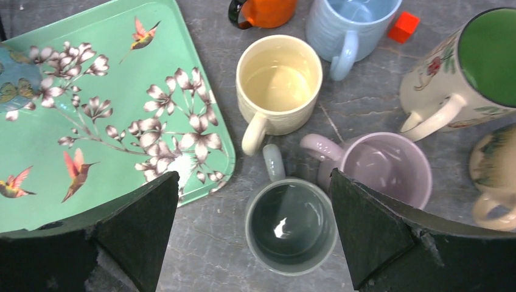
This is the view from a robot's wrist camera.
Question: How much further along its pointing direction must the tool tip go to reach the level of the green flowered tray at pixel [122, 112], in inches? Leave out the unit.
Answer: 7.1

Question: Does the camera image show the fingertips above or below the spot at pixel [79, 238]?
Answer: above

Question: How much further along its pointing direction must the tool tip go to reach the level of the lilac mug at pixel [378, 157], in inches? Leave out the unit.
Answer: 4.9

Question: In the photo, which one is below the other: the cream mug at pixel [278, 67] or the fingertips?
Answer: the fingertips

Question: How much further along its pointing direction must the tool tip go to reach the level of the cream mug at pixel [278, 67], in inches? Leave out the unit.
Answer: 8.9

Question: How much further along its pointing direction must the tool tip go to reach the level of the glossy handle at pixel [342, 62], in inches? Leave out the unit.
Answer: 7.0

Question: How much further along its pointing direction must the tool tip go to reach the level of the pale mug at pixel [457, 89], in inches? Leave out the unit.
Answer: 4.8

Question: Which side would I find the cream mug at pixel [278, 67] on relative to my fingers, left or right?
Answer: right

